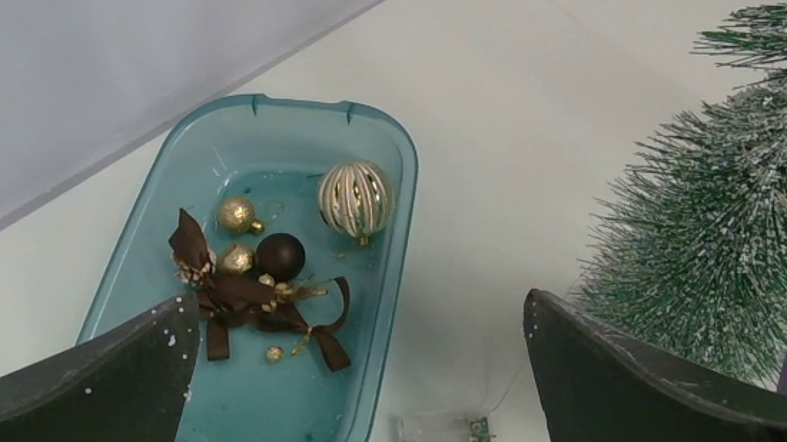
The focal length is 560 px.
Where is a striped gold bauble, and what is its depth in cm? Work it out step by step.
Position in the image: (354, 190)
Opposite edges: (330, 225), (384, 171)
Apparent size = √((384 − 330)² + (225 − 171)²) = 76 px
Actual size ≈ 7.1 cm
Distance from the camera = focal length × actual size / apparent size = 560 × 7.1 / 76 = 52.3 cm
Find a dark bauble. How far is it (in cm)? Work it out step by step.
Position in the image: (278, 255)
Opposite edges: (263, 239), (298, 274)
Apparent size = √((298 − 263)² + (274 − 239)²) = 49 px
Actual size ≈ 4.6 cm
Distance from the camera = focal length × actual size / apparent size = 560 × 4.6 / 49 = 52.6 cm
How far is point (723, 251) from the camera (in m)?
0.245
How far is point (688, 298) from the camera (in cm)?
28.1
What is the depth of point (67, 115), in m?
0.597
